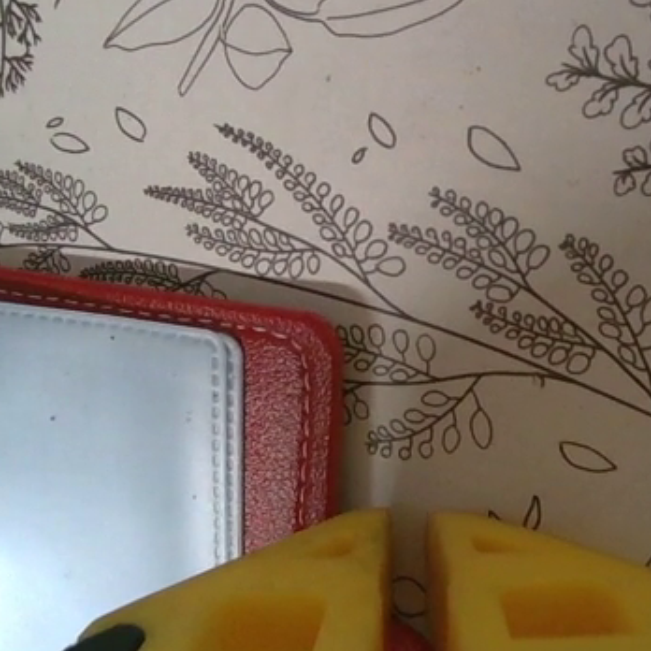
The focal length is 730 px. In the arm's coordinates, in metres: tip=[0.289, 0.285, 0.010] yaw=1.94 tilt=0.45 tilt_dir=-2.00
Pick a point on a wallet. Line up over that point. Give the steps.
Wallet: pixel (38, 448)
Going straight down, the gripper lands at: (413, 539)
Error right in the image ≈ -0.056 m
Error up in the image ≈ 0.008 m
Image right, in the arm's axes = (cos(yaw), sin(yaw)) = (cos(1.94), sin(1.94)) = (-0.361, 0.933)
Image up, in the arm's axes = (-sin(yaw), cos(yaw)) = (-0.933, -0.361)
Move = error right · image right + error up · image up = -0.056 · (-0.361, 0.933) + 0.008 · (-0.933, -0.361) = (0.013, -0.055) m
Goal = tip + move = (0.289, 0.285) + (0.013, -0.055) = (0.302, 0.230) m
Length of the move = √(0.013² + (-0.055)²) = 0.057 m
Lined up before the move (within 0.02 m)? 0.057 ≥ 0.02, so no
